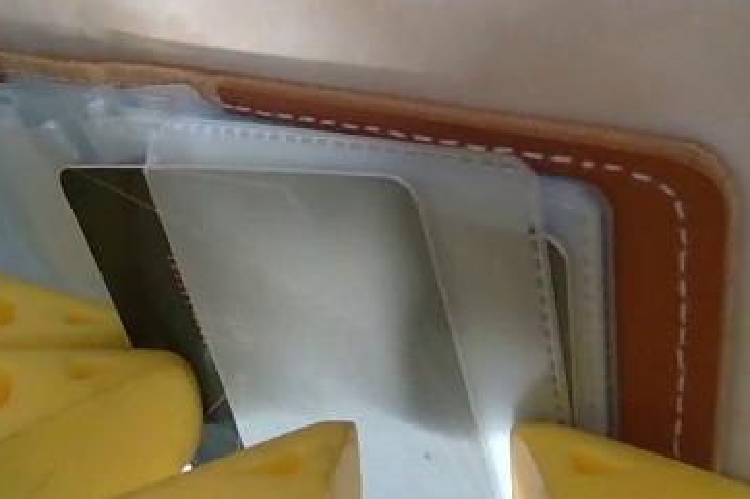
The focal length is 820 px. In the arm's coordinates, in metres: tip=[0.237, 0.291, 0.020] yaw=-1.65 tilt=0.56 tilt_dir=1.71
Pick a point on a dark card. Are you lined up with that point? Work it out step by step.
Dark card: at (108, 237)
Where the gripper would land: (458, 434)
Offset right in the picture ~ -0.053 m
Offset up in the picture ~ 0.011 m
Picture right, in the arm's axes = (cos(yaw), sin(yaw)) = (cos(-1.65), sin(-1.65)) = (-0.079, -0.997)
Picture up, in the arm's axes = (-sin(yaw), cos(yaw)) = (0.997, -0.079)
Move = offset right * picture right + offset up * picture up = -0.053 * (-0.079, -0.997) + 0.011 * (0.997, -0.079) = (0.015, 0.052) m
Goal = tip + move = (0.237, 0.291) + (0.015, 0.052) = (0.252, 0.343) m
Distance to move = sqrt(0.015**2 + 0.052**2) = 0.054 m
Lined up (within 0.02 m)? 0.054 >= 0.02, so no
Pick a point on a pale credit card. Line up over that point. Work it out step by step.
Pale credit card: at (332, 309)
Where the gripper would land: (458, 434)
Offset right in the picture ~ -0.017 m
Offset up in the picture ~ 0.013 m
Picture right, in the arm's axes = (cos(yaw), sin(yaw)) = (cos(-1.65), sin(-1.65)) = (-0.079, -0.997)
Picture up, in the arm's axes = (-sin(yaw), cos(yaw)) = (0.997, -0.079)
Move = offset right * picture right + offset up * picture up = -0.017 * (-0.079, -0.997) + 0.013 * (0.997, -0.079) = (0.014, 0.016) m
Goal = tip + move = (0.237, 0.291) + (0.014, 0.016) = (0.251, 0.307) m
Distance to move = sqrt(0.014**2 + 0.016**2) = 0.021 m
Lined up already (within 0.02 m)? 0.021 >= 0.02, so no
